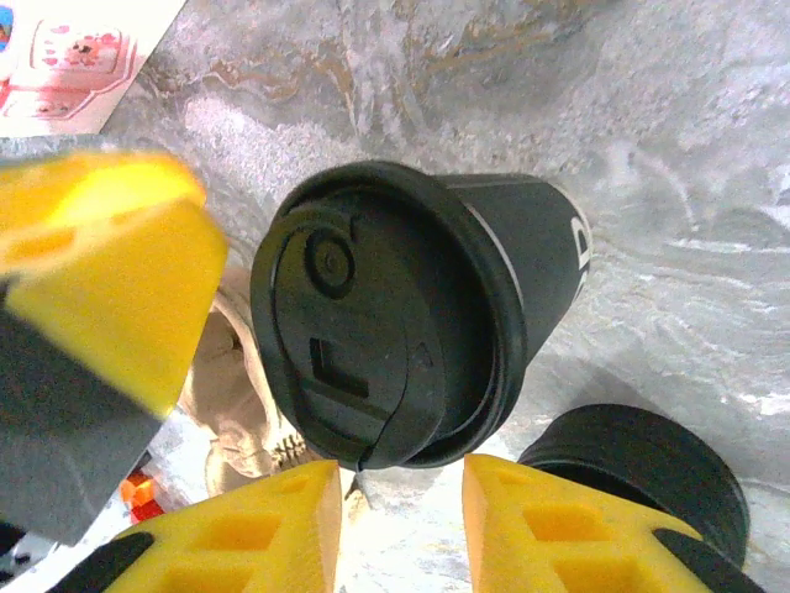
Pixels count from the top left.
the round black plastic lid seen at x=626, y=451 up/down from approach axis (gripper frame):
0.058 m down
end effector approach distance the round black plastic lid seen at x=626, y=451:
0.069 m
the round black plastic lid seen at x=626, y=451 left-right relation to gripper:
right
